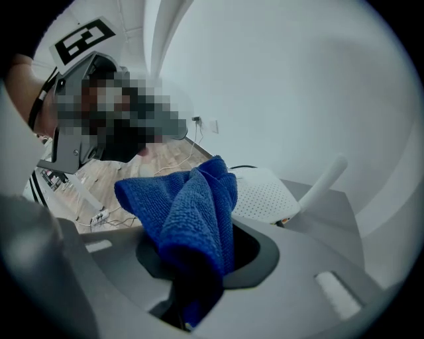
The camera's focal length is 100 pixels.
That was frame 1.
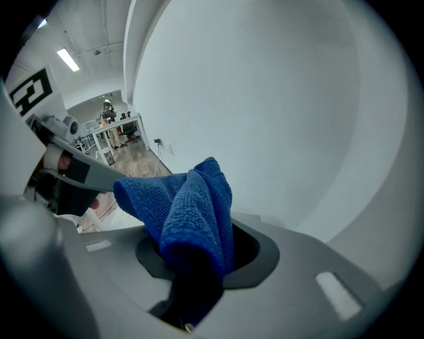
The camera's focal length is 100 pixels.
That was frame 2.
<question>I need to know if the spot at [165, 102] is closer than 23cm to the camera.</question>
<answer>no</answer>
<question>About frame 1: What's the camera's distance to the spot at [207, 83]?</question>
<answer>50.9cm</answer>
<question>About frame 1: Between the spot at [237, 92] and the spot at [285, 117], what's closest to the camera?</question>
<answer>the spot at [285, 117]</answer>
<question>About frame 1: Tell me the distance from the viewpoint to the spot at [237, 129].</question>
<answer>48.8cm</answer>
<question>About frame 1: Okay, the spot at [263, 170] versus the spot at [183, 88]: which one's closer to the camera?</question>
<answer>the spot at [263, 170]</answer>
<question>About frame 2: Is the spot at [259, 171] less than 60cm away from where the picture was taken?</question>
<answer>yes</answer>
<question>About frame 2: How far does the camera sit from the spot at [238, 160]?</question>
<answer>28.2cm</answer>
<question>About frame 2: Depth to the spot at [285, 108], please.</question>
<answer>14.2cm</answer>
